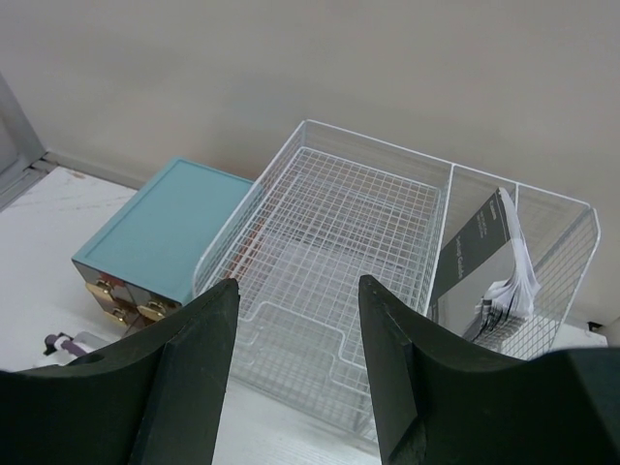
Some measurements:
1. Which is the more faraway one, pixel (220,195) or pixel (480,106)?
pixel (220,195)
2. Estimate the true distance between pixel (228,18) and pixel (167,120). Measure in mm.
230
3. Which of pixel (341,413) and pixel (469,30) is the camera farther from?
pixel (341,413)
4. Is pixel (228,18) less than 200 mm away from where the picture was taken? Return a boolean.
False
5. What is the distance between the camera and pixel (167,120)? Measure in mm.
649
